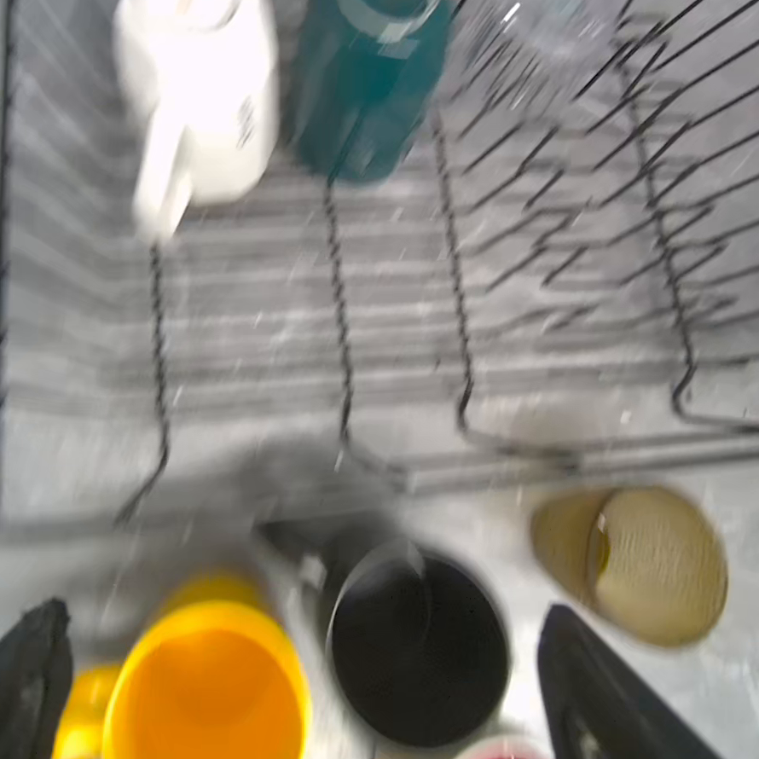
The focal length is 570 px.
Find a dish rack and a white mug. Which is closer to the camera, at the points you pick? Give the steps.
Dish rack: at (625, 284), depth ≈ 39.0 cm
White mug: at (194, 7), depth ≈ 24.7 cm
Compare the depths: 24.7 < 39.0
Closer: white mug
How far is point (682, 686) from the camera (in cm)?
33.8
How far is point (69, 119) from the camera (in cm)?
37.6
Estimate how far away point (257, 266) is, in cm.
36.4
